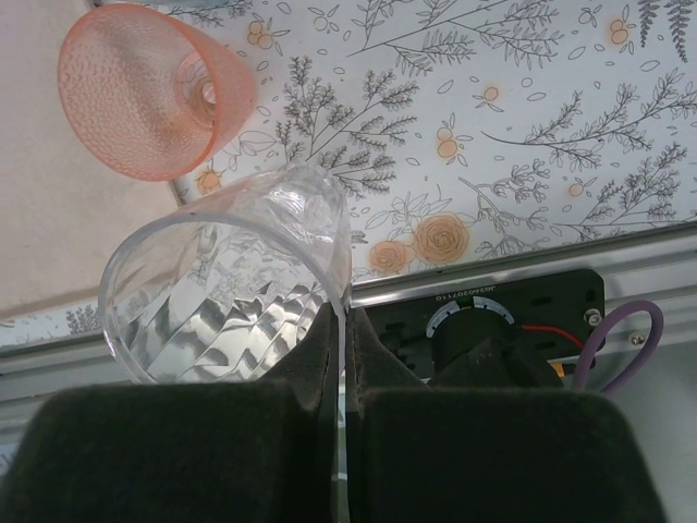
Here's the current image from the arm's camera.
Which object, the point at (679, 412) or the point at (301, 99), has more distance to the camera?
The point at (679, 412).
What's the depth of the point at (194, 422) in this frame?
3.3 centimetres.
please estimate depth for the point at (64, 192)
31.8 centimetres.
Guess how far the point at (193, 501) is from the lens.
3.0 centimetres.
